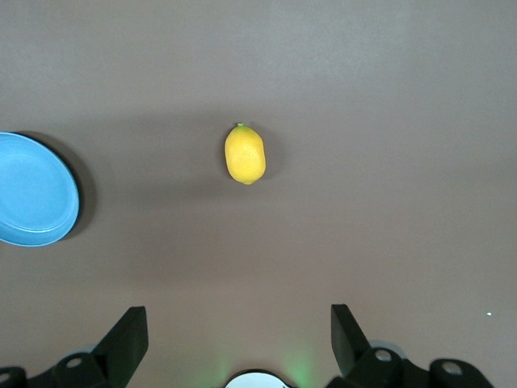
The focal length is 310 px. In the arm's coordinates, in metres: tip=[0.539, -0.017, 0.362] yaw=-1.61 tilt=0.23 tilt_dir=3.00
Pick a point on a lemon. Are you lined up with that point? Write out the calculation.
Lemon: pixel (245, 153)
Where the gripper would land: (255, 163)
Offset right in the picture: about -0.015 m
Offset up in the picture: about 0.015 m
Picture right, in the arm's axes = (cos(yaw), sin(yaw)) = (cos(-1.61), sin(-1.61)) = (-0.039, -0.999)
Picture up, in the arm's axes = (-sin(yaw), cos(yaw)) = (0.999, -0.039)
Move = offset right * picture right + offset up * picture up = -0.015 * (-0.039, -0.999) + 0.015 * (0.999, -0.039) = (0.016, 0.014) m
Target = tip + move = (0.539, -0.017) + (0.016, 0.014) = (0.555, -0.003) m
Length of the move = sqrt(0.016^2 + 0.014^2) = 0.021 m
Lined up (within 0.02 m)? 0.021 >= 0.02, so no
